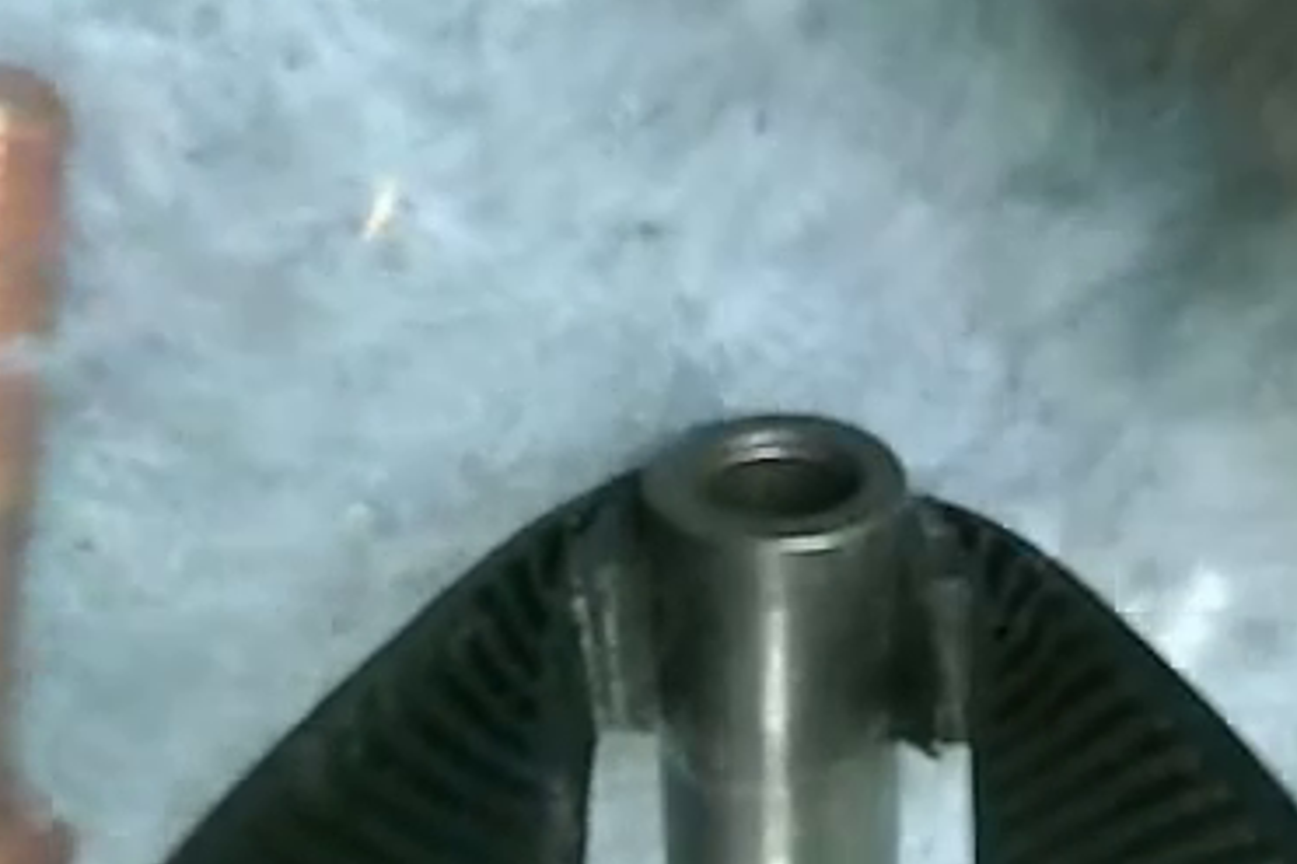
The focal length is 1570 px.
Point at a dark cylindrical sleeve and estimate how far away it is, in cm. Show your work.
Position in the image: (777, 743)
Endpoints: (658, 680), (889, 680)
Span in the image = 889 − 658 = 231 px
Physical span ≈ 1.6 cm
Depth = focal length × physical span ÷ span in the image = 1570 × 1.6 ÷ 231 = 10.9 cm
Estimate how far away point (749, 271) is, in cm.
11.0
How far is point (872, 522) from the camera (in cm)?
10.1
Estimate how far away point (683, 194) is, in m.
0.108
